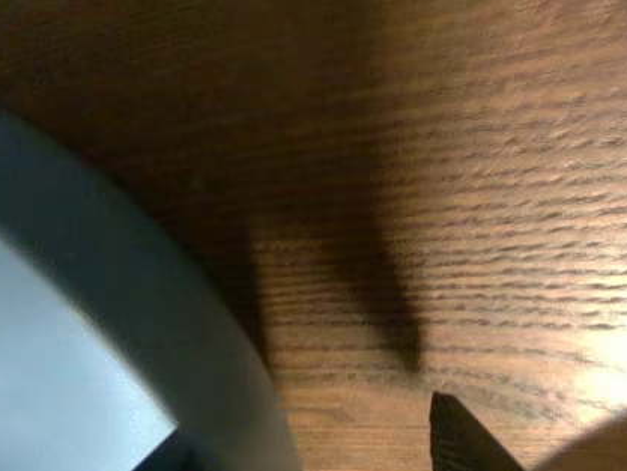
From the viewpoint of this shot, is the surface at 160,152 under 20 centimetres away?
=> yep
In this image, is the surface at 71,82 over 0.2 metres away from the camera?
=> nope
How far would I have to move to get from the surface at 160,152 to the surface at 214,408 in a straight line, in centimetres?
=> Approximately 5.1 centimetres.
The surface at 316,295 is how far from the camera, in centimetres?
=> About 10.1 centimetres.
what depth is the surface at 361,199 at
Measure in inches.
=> About 3.6 inches.
